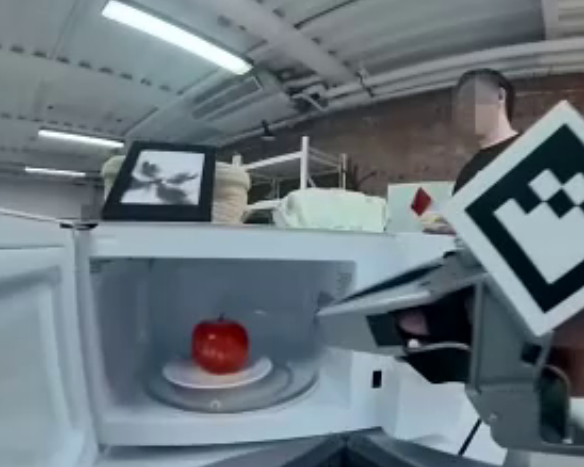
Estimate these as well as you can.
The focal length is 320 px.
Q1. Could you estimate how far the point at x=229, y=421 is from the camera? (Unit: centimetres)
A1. roughly 32.6 centimetres

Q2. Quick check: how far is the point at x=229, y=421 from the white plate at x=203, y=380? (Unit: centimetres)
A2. roughly 8.0 centimetres

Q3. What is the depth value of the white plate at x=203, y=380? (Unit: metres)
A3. roughly 0.390 metres

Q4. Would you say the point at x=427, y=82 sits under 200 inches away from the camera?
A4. yes

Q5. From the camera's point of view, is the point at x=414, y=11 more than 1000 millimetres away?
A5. yes

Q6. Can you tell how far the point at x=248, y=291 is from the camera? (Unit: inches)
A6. roughly 23.2 inches

